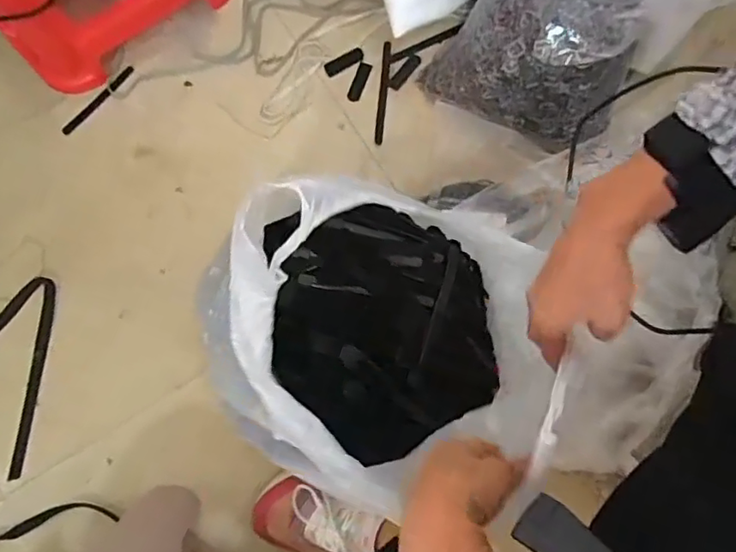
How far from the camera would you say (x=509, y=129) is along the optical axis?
65.0 centimetres

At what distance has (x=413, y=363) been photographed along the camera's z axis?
0.519m

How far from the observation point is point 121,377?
701 mm

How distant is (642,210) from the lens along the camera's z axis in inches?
13.59

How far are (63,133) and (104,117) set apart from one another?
57 mm

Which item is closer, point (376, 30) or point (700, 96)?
point (700, 96)

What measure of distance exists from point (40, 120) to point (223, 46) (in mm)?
267

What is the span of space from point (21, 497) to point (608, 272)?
70.0 cm

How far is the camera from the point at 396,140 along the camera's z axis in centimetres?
73.3

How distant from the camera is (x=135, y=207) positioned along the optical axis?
72.9 centimetres

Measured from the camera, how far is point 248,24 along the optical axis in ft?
2.537

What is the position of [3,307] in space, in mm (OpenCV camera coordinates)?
(-461, 40, 712)

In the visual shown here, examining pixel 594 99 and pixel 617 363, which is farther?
pixel 594 99

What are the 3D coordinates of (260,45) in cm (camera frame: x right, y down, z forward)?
(-14.6, -31.2, 76.6)

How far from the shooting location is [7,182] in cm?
73.9

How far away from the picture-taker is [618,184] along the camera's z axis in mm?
348

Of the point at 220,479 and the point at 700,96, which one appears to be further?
the point at 220,479

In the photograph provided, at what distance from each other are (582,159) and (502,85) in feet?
0.417

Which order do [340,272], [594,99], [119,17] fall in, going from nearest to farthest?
[340,272] < [594,99] < [119,17]

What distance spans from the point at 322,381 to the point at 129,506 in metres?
0.337

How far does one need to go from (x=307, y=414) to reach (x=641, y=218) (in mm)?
266

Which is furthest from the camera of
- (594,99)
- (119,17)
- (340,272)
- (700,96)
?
(119,17)

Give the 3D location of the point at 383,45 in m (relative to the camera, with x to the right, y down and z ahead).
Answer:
(0.020, -0.308, 0.755)
